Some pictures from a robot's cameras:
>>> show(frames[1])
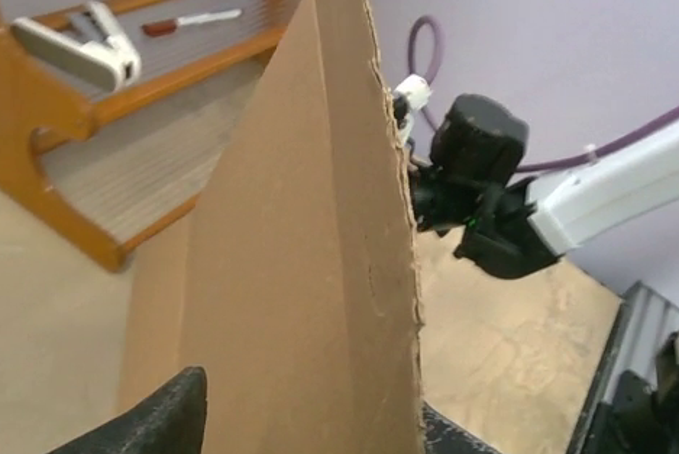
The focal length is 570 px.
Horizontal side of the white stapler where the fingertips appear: right
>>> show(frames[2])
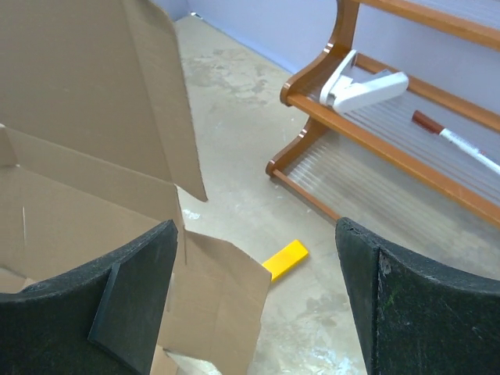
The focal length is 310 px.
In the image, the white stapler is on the right.
